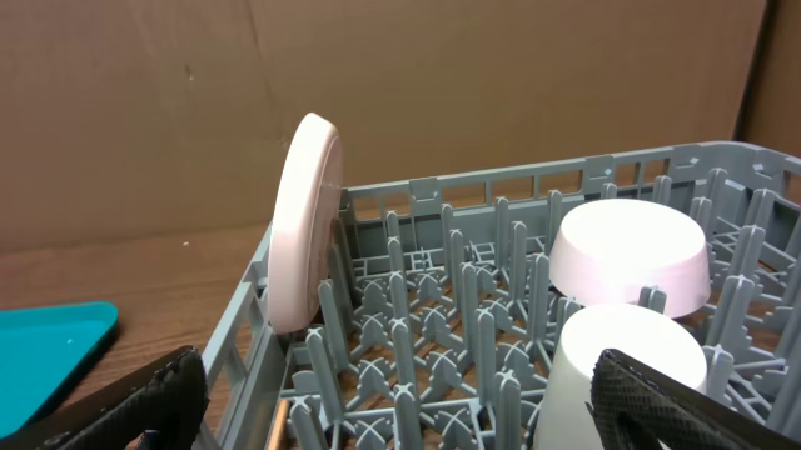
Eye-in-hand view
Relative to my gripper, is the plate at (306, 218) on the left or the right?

left

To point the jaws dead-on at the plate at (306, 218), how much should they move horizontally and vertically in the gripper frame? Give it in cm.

left 6.0 centimetres, then down 3.4 centimetres

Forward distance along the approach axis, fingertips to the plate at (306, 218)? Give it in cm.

approximately 16.7 centimetres

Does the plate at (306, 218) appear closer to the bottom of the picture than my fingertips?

no

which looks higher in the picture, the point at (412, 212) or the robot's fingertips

the point at (412, 212)

